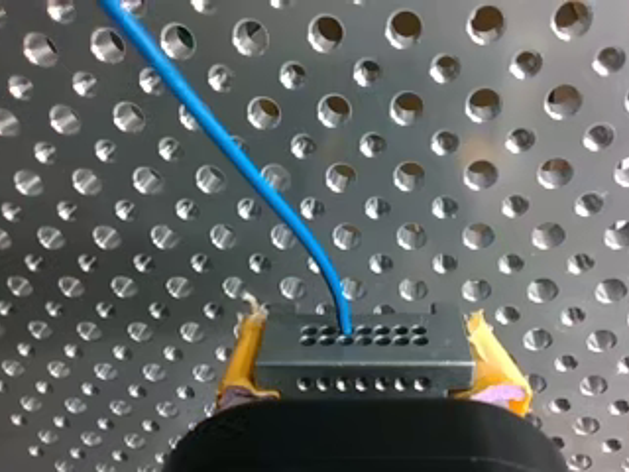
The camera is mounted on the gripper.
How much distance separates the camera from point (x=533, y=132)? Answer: 0.157 metres
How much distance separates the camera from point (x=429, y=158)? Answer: 0.166 metres
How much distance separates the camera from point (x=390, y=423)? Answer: 0.078 metres
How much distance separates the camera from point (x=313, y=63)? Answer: 0.158 metres
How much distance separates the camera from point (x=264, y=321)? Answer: 0.129 metres
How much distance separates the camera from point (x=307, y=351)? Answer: 0.113 metres
